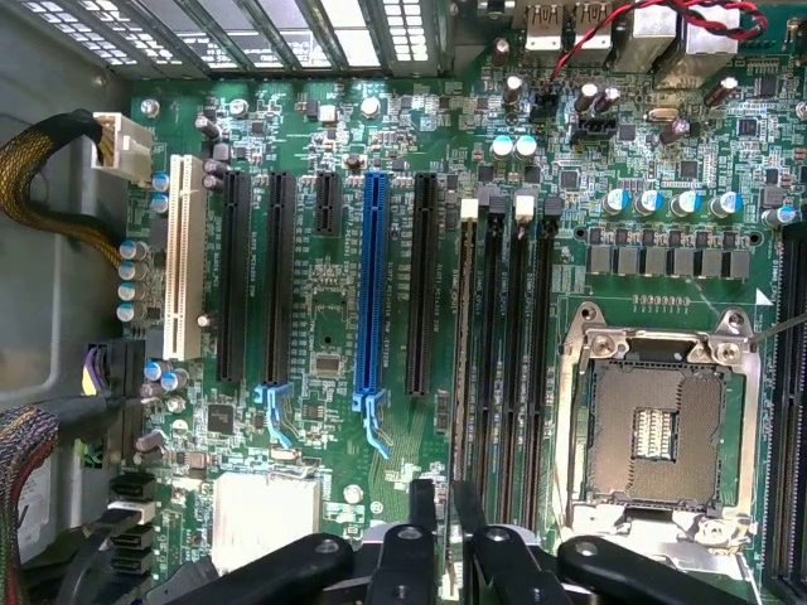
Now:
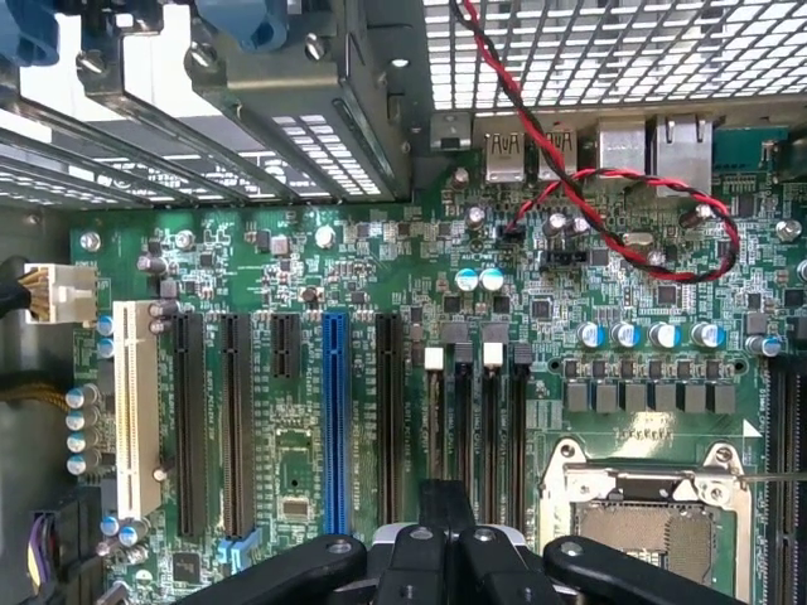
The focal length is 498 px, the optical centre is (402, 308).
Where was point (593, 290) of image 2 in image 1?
[619, 163]
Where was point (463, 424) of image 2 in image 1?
[491, 284]
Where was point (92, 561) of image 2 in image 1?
[135, 401]
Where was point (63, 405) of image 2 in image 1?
[116, 259]
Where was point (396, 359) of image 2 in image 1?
[432, 217]
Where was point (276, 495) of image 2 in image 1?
[310, 351]
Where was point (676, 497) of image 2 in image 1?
[689, 359]
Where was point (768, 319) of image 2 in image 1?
[784, 194]
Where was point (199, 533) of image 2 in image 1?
[235, 384]
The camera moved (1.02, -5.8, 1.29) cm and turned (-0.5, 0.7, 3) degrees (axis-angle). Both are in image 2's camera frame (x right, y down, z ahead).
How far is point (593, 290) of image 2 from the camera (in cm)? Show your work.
In image 1: (619, 163)
Lens distortion: small
With the camera's turn undone = (619, 163) rotated by (0.5, -0.7, -3) degrees = (604, 148)
Parallax in y = 148 - 290 = -142 px
Pixels from centre = 148 - 308 = -160 px
Depth = (focal length · move down - pixels from centre · move ahead) / parallax = (498 · (-5.8) - (-160) · 1.29) / (-142) = (-2888.4 - (-206.4)) / (-142) = -2682 / (-142) = 18.9 cm
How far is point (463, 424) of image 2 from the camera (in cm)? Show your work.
In image 1: (491, 284)
Lens distortion: small
With the camera's turn undone = (491, 284) rotated by (0.5, -0.7, -3) degrees = (483, 275)
Parallax in y = 275 - 424 = -149 px
Pixels from centre = 275 - 308 = -33 px
Depth = (focal length · move down - pixels from centre · move ahead) / parallax = (498 · (-5.8) - (-33) · 1.29) / (-149) = (-2888.4 - (-42.57)) / (-149) = -2845.83 / (-149) = 19.1 cm
